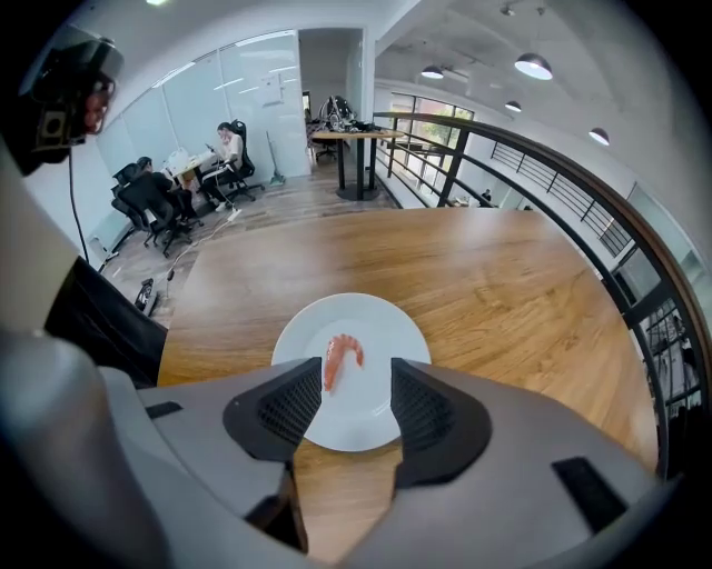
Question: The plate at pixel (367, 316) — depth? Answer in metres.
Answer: Around 0.17 m.

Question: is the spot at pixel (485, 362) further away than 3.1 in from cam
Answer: Yes.

